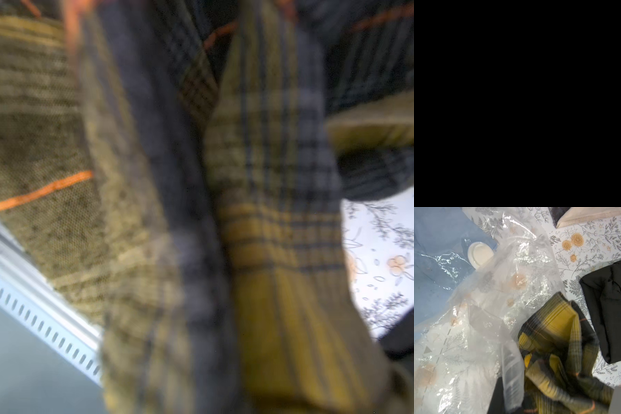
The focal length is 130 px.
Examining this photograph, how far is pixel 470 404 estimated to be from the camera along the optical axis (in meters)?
0.281

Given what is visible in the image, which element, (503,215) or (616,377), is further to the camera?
(616,377)

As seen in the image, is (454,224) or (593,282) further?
(593,282)

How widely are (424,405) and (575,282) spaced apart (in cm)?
46.2

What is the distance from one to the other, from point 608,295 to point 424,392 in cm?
48.6

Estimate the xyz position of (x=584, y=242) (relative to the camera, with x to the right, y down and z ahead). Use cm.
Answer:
(19.3, -18.6, 40.6)

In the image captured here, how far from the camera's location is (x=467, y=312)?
29.3cm

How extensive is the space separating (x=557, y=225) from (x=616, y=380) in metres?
0.435

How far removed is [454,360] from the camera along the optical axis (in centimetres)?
27.8

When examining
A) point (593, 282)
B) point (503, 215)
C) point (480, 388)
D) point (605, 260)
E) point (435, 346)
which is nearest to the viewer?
point (435, 346)

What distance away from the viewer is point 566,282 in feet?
1.242

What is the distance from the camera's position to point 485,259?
31.5 cm

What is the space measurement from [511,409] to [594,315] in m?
0.387

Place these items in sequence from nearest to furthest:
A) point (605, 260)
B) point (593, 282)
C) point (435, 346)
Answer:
point (435, 346), point (593, 282), point (605, 260)

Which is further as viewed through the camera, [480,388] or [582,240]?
[582,240]

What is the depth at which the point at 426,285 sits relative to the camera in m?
0.271

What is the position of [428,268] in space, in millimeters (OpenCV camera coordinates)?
(-205, -89, 275)

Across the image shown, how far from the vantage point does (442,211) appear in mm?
294

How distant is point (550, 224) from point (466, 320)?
0.337 m

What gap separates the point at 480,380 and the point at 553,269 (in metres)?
0.322

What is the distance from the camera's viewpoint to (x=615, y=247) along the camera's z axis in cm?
43.7

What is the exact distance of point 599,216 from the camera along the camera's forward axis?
1.315ft

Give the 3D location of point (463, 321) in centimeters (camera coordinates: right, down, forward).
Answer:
(-12.6, 2.3, 28.9)
